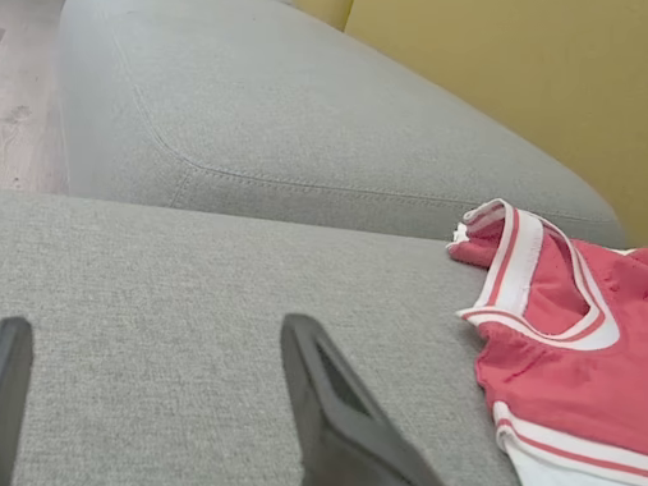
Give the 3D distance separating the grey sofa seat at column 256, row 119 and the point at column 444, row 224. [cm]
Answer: 20.5 centimetres
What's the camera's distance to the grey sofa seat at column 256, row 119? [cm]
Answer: 61.7 centimetres
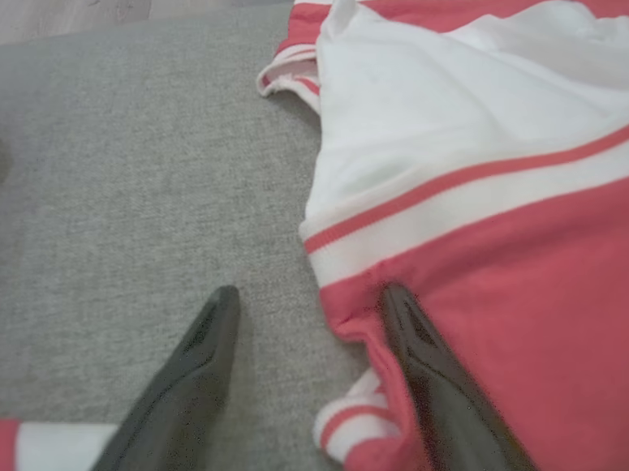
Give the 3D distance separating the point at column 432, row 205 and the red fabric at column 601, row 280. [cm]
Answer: 4.2 centimetres
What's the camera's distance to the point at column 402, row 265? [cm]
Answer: 9.7 centimetres
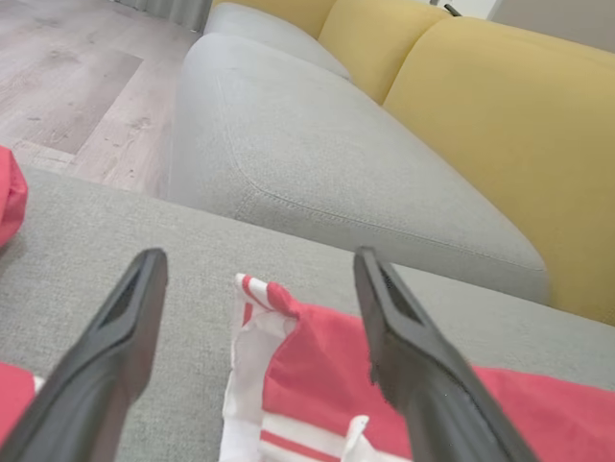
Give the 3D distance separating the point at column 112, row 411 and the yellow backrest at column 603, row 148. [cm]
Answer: 92.4 centimetres
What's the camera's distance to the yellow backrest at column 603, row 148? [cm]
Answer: 81.7 centimetres
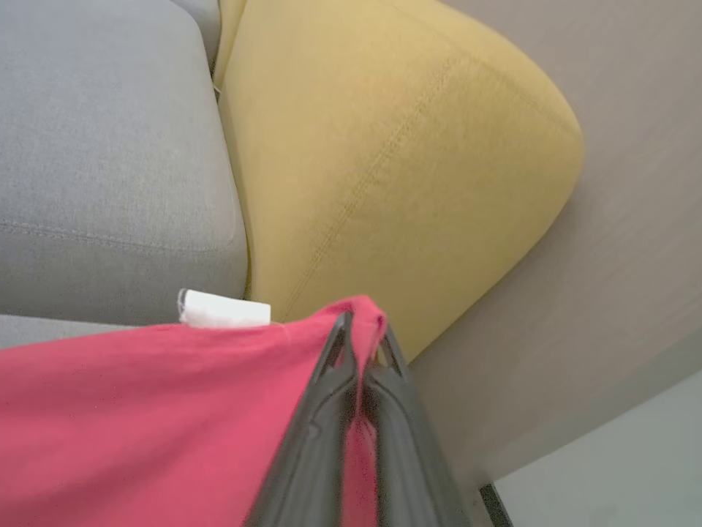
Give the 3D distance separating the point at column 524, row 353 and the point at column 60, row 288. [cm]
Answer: 57.2 centimetres
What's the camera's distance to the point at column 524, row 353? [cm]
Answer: 49.9 centimetres
